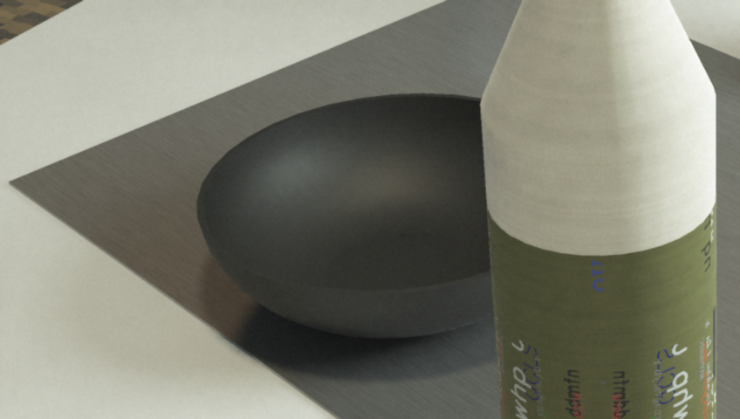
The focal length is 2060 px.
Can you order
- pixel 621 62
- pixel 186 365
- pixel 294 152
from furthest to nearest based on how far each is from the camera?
1. pixel 294 152
2. pixel 186 365
3. pixel 621 62

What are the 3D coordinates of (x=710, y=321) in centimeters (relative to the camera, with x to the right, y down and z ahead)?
(11.5, 3.8, 69.4)

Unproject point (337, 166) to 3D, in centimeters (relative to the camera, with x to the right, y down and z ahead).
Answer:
(-1.6, -2.1, 98.0)

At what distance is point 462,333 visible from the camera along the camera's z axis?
892 millimetres

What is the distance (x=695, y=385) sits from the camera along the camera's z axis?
69.6 centimetres

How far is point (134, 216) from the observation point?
100.4cm

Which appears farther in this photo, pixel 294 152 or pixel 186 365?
pixel 294 152

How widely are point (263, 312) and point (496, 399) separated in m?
0.127

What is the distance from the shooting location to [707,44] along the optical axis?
1.115 meters

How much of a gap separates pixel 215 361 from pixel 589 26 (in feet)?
1.039

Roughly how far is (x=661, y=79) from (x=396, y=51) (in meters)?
0.503

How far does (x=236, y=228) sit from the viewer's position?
0.935 meters

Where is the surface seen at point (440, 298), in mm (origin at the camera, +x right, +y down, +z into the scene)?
(29, 36, 836)

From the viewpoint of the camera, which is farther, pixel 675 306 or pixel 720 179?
pixel 720 179

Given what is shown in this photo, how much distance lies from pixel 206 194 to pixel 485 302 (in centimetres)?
14.6

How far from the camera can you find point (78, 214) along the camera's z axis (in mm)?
1010

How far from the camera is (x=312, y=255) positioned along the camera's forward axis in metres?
0.949

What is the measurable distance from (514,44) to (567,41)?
0.075 ft

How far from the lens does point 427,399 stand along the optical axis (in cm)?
85.3

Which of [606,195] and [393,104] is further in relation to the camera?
[393,104]

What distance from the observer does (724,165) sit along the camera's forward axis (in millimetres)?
997

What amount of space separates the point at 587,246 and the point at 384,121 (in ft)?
1.113

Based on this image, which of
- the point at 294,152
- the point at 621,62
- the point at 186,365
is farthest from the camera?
the point at 294,152
